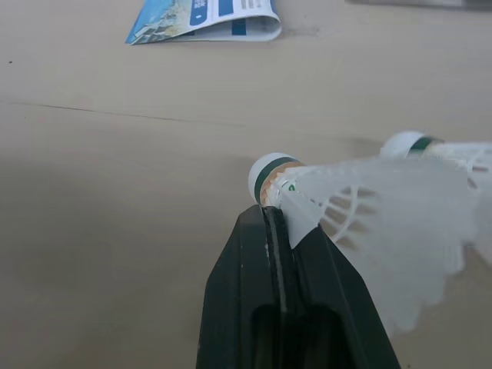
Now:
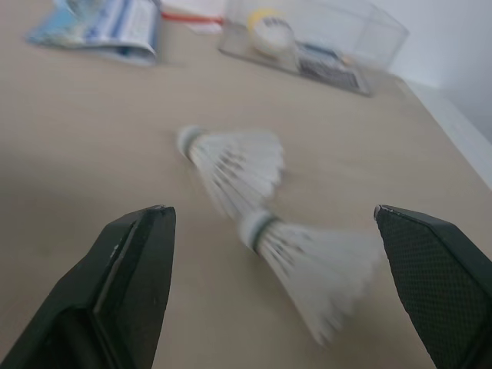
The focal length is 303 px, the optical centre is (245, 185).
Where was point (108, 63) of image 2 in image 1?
[224, 47]
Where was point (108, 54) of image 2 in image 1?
[219, 36]
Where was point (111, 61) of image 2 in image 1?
[228, 44]
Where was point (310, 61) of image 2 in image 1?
out of view
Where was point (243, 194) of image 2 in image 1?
out of view
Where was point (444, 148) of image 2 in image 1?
out of view
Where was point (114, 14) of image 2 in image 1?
out of view
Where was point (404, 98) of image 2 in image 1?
out of view
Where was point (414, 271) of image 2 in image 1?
on the gripper
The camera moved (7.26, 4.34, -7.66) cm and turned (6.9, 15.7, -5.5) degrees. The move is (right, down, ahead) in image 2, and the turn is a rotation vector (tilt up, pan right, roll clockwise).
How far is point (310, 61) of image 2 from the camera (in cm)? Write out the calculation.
In image 1: out of view, so can't triangulate
Estimated depth ≈ 48.3 cm
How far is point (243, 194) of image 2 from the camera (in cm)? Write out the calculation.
In image 1: out of view, so can't triangulate
Estimated depth ≈ 20.6 cm
